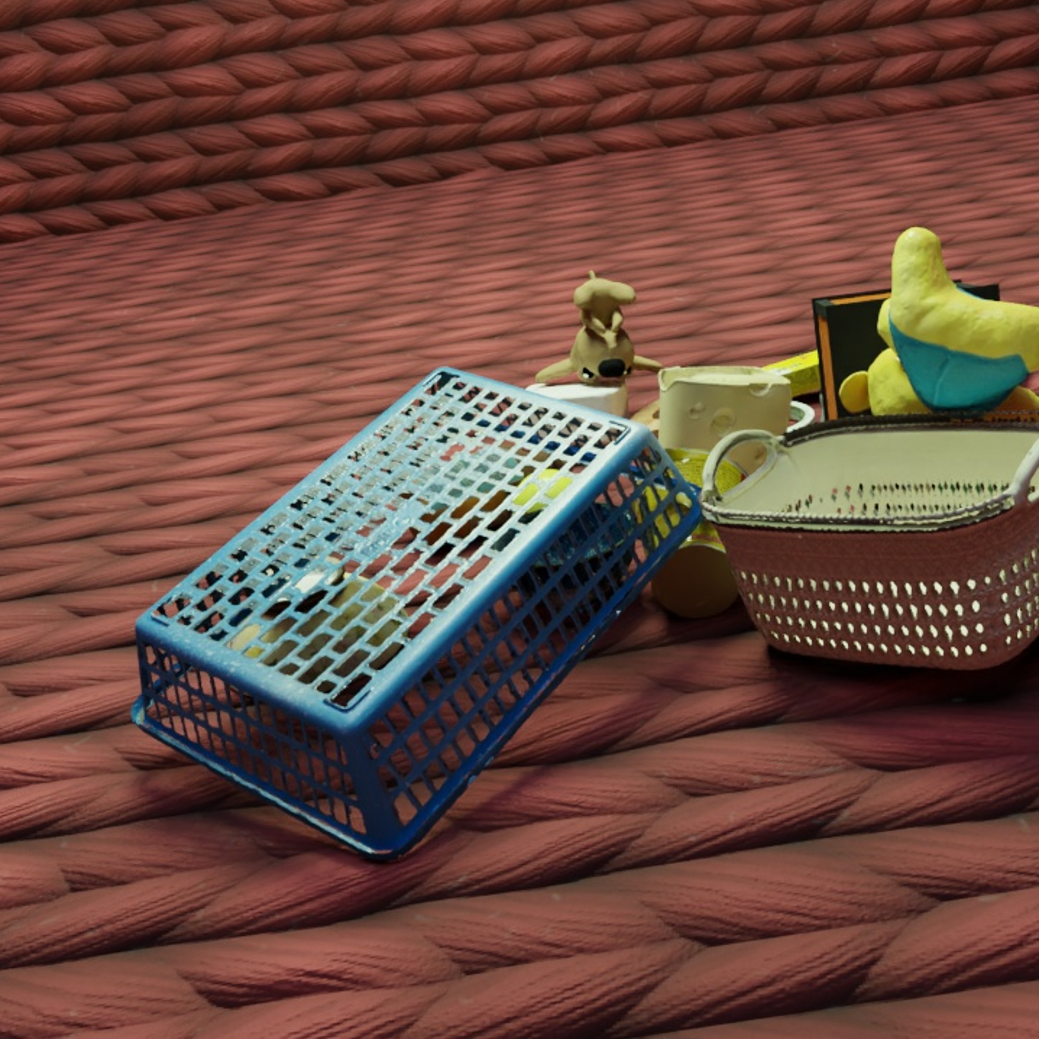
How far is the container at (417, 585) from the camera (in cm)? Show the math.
Edges: (576, 405), (241, 787)
Real span ≈ 34.9 cm
Span in pixels = √((576 - 241)² + (787 - 405)²) = 508 px
Focal length ≈ 1330 px
Depth = focal length · real span / span in pixels = 1330 · 34.9 / 508 = 91.4 cm
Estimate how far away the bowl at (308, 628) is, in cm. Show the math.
Edges: (229, 645), (409, 617)
Real span ≈ 14.0 cm
Span in pixels = √((409 - 229)² + (645 - 617)²) = 182 px
Depth = focal length · real span / span in pixels = 1330 · 14.0 / 182 = 102.3 cm
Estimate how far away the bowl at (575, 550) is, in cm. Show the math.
Edges: (526, 598), (617, 507)
Real span ≈ 10.1 cm
Span in pixels = √((617 - 526)² + (598 - 507)²) = 129 px
Depth = focal length · real span / span in pixels = 1330 · 10.1 / 129 = 104.1 cm
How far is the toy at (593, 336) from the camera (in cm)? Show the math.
Edges: (542, 369), (662, 368)
Real span ≈ 12.2 cm
Span in pixels = √((662 - 542)² + (369 - 368)²) = 120 px
Depth = focal length · real span / span in pixels = 1330 · 12.2 / 120 = 135.2 cm
